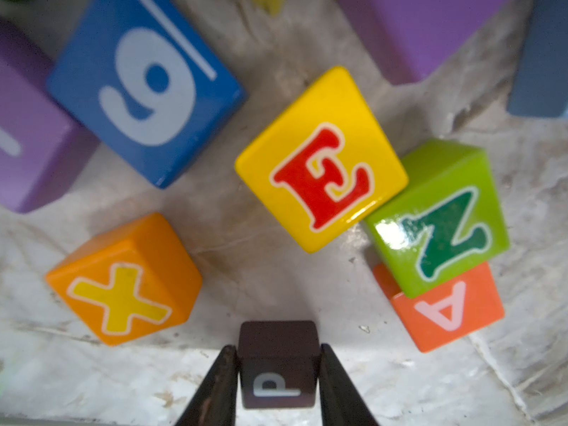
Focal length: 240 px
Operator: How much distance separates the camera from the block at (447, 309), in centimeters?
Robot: 7.5 centimeters.
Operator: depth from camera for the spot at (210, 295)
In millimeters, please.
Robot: 88 millimeters.
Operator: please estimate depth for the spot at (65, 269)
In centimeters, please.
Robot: 5.9 centimeters.
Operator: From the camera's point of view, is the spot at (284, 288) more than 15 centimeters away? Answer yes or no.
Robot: No.
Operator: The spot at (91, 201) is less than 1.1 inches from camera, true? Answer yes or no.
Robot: No.
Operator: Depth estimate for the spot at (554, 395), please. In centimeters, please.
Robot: 12.1 centimeters.
